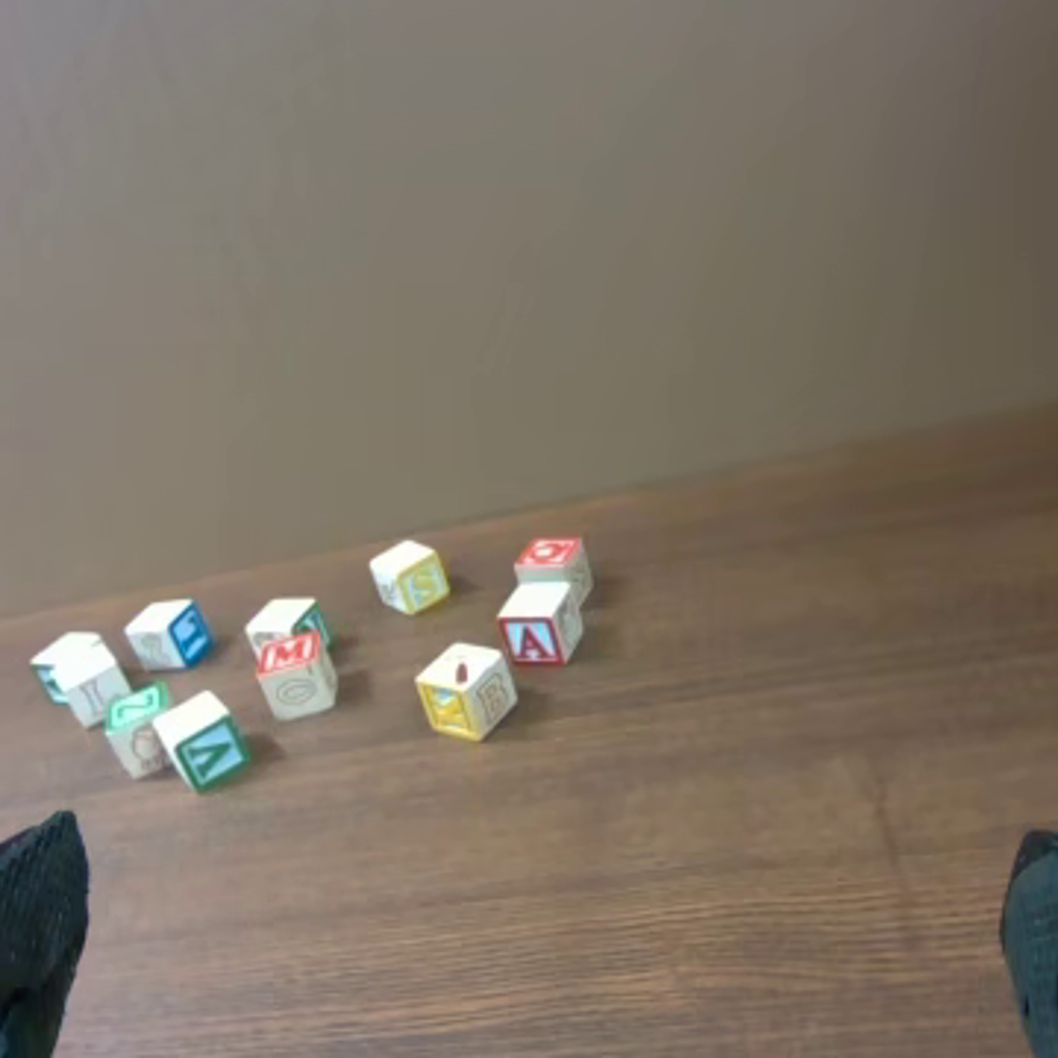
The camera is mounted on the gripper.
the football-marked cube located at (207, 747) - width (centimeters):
3.2
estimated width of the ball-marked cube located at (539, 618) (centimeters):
3.9
